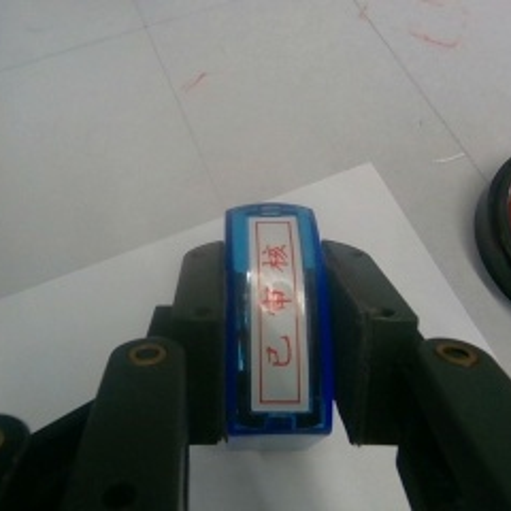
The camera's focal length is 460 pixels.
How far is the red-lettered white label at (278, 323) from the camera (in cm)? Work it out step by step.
Real span ≈ 3.8 cm
Edge pixels: (278, 218), (278, 409)
Apparent span = 409 − 218 = 191 px
Depth = focal length × real span / apparent span = 460 × 3.8 / 191 = 9.2 cm
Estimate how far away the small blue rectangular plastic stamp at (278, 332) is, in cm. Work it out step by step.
Real span ≈ 4.9 cm
Edge pixels: (278, 205), (278, 448)
Apparent span = 448 − 205 = 243 px
Depth = focal length × real span / apparent span = 460 × 4.9 / 243 = 9.3 cm
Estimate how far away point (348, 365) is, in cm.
8.2
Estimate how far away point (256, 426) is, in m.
0.085
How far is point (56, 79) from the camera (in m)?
0.195
